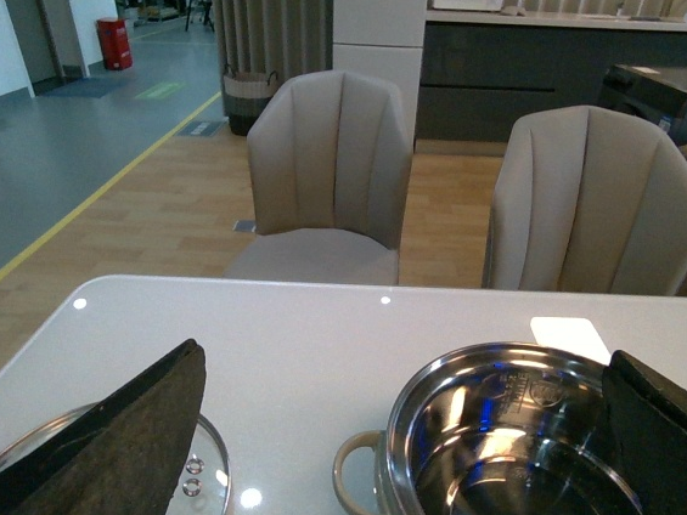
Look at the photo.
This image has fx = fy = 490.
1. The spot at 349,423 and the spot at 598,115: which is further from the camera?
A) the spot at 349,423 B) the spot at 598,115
B
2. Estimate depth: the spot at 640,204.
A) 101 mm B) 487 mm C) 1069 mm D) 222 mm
C
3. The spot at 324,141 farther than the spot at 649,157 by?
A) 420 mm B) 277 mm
A
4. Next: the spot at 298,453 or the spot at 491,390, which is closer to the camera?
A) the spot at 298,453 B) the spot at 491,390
B
